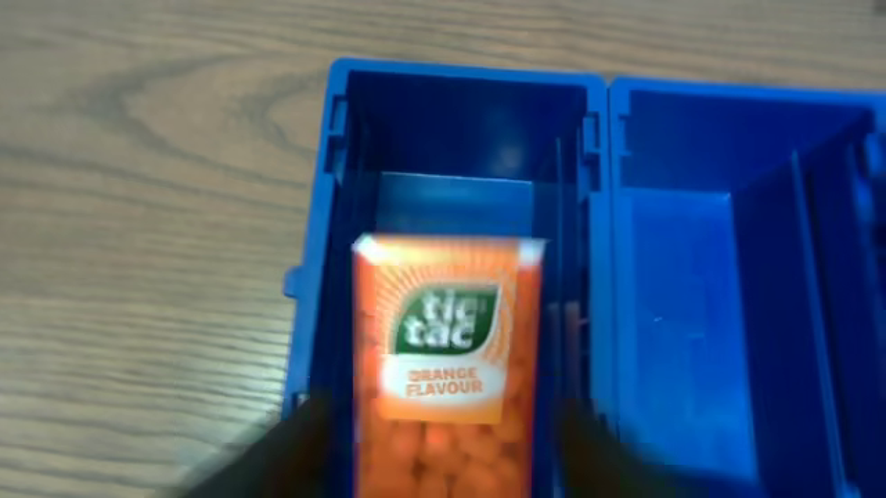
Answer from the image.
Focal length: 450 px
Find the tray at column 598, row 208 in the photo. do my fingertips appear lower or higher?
lower

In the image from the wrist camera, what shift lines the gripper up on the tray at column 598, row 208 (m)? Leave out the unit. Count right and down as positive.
0.049, -0.022

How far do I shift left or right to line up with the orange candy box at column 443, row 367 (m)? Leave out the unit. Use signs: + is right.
0.002

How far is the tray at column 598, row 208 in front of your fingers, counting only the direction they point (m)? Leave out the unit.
0.070

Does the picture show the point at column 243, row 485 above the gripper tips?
no

